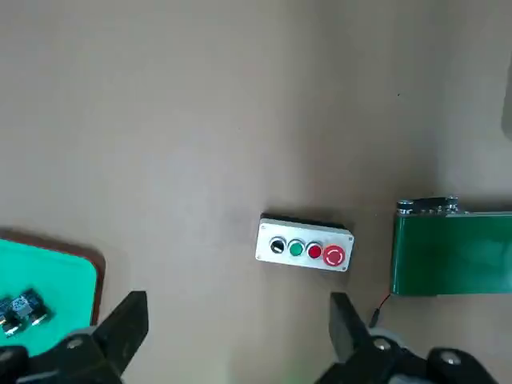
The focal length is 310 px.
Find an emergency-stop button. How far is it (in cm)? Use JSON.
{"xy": [333, 254], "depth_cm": 54.1}
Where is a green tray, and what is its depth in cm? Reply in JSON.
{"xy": [62, 278], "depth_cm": 63.6}
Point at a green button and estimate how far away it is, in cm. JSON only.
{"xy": [296, 250], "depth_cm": 54.9}
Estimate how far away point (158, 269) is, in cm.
64.2
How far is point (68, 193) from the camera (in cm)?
61.0
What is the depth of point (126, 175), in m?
0.602
